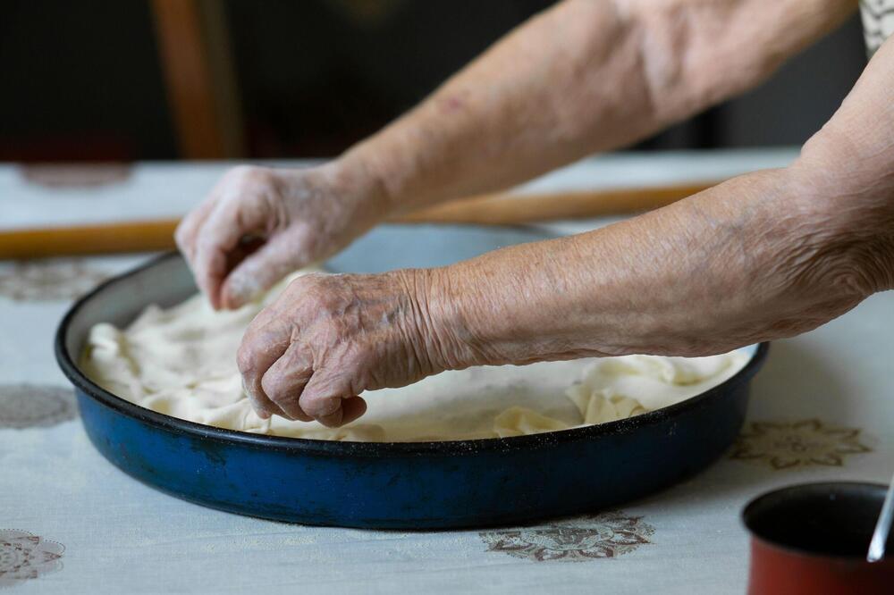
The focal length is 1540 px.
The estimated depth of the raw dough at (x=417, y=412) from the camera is 0.886 m.
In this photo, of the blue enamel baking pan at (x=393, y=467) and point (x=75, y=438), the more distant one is point (x=75, y=438).
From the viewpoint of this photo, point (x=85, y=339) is 1.026 m away.
